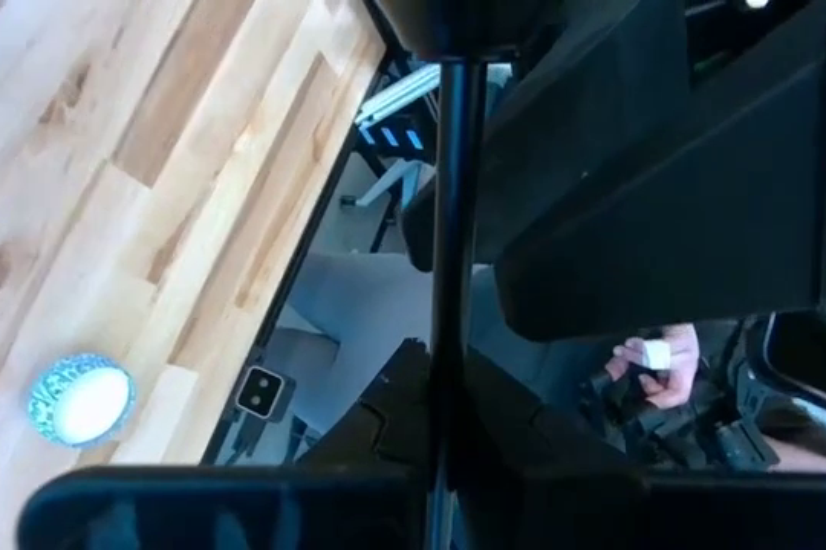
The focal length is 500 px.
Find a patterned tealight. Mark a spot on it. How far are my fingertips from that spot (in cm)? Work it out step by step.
Where the fingertips would meet: at (430, 365), depth ≈ 11.0 cm
Patterned tealight: at (83, 391), depth ≈ 33.4 cm
Forward = object depth − fingertip depth = 33.4 − 11.0 = 22.4 cm
Right of the fingertips ≈ -21.5 cm
Down from the fingertips ≈ 5.8 cm
Total distance = √(forward² + right² + down²) = √(22.4² + (-21.5)² + 5.8²) = 31.6 cm
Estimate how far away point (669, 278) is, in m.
0.063
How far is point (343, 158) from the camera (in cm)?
58.6
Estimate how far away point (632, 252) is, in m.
0.062
